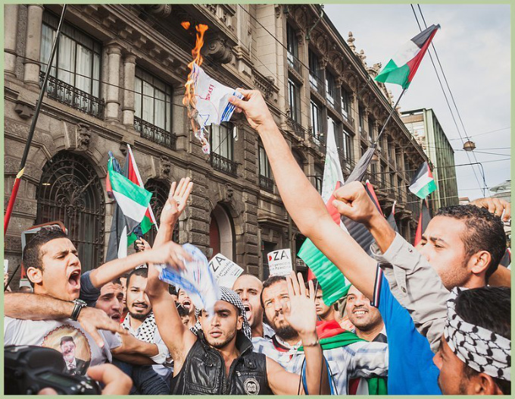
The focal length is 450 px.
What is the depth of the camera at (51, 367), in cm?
143.4
